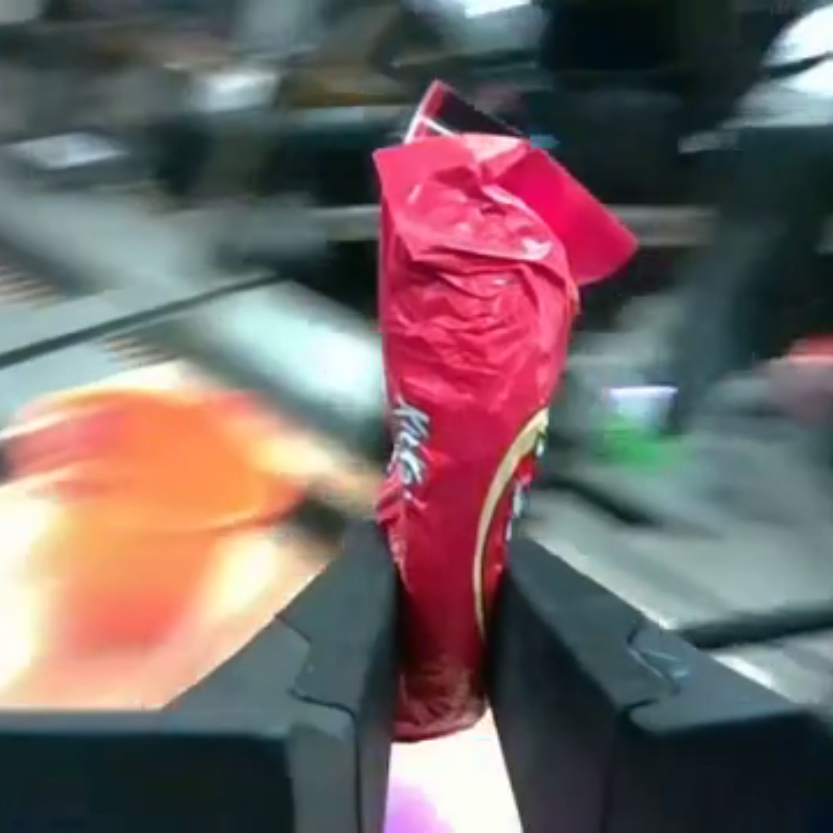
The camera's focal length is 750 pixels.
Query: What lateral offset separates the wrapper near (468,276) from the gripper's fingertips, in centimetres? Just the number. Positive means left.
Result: -0.1
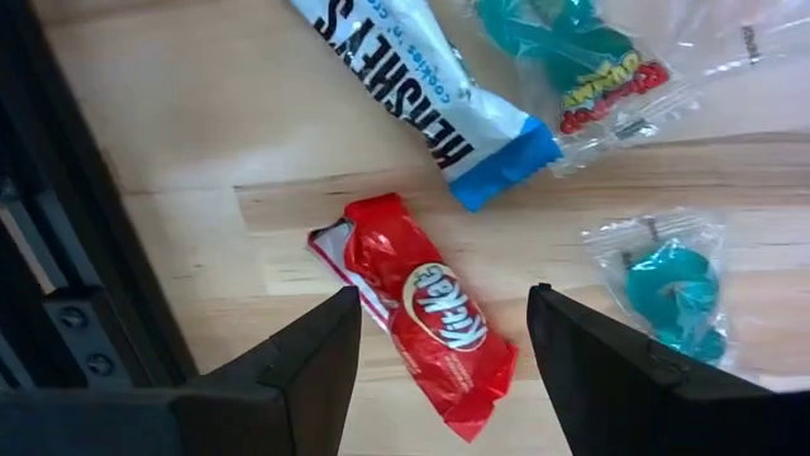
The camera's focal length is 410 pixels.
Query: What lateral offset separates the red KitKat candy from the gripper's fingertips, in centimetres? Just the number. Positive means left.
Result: 0.5
